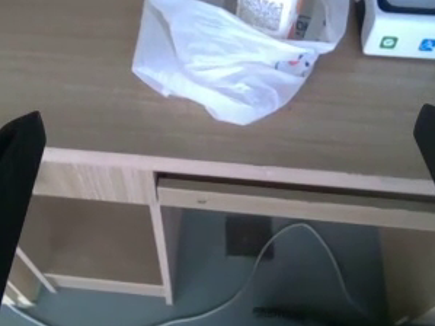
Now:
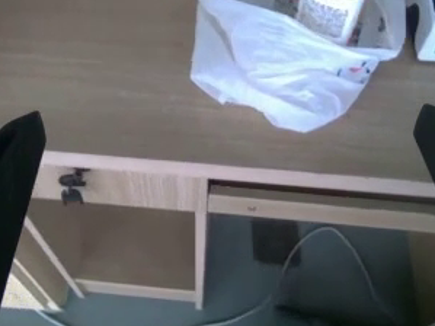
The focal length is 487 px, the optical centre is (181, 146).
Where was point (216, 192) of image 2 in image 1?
[164, 185]
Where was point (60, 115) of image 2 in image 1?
[7, 108]
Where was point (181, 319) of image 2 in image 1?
[151, 314]
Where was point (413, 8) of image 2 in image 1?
[361, 2]
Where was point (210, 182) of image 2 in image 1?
[156, 175]
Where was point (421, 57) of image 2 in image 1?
[366, 51]
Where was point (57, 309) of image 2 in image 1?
[28, 303]
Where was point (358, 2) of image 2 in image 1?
out of view
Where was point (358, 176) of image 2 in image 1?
[296, 168]
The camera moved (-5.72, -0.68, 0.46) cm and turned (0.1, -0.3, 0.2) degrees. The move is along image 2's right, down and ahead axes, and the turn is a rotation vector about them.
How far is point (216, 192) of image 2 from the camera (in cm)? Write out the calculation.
In image 1: (164, 185)
Lens distortion: small
Without the rotation = (164, 185) rotated by (-0.1, 0.3, -0.2) degrees = (167, 186)
Parallax in x = 167 - 216 = -49 px
Pixels from centre = 167 - 181 = -14 px
Depth = (focal length * move right - pixels from centre * move ahead) / parallax = (487 * (-5.72) - (-14) * 0.46) / (-49) = (-2785.64 - (-6.44)) / (-49) = -2779.2 / (-49) = 56.7 cm
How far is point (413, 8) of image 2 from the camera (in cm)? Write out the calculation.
In image 1: (361, 2)
Lens distortion: small
Without the rotation = (361, 2) rotated by (-0.1, 0.3, -0.2) degrees = (363, 2)
Parallax in x = 363 - 413 = -50 px
Pixels from centre = 363 - 181 = 182 px
Depth = (focal length * move right - pixels from centre * move ahead) / parallax = (487 * (-5.72) - 182 * 0.46) / (-50) = (-2785.64 - 83.72) / (-50) = -2869.36 / (-50) = 57.4 cm
